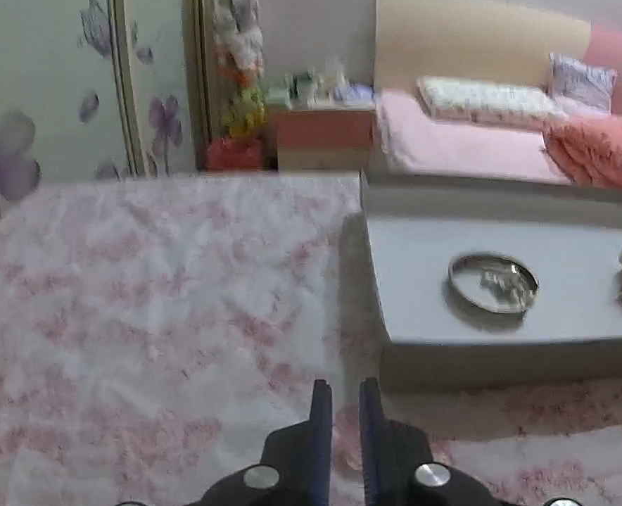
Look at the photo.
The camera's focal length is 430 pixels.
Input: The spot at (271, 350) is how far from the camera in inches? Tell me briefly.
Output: Roughly 9.2 inches from the viewpoint.
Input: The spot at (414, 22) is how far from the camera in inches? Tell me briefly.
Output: Roughly 73.6 inches from the viewpoint.
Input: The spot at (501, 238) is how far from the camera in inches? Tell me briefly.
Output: Roughly 12.9 inches from the viewpoint.
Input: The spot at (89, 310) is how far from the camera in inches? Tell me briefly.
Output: Roughly 10.4 inches from the viewpoint.
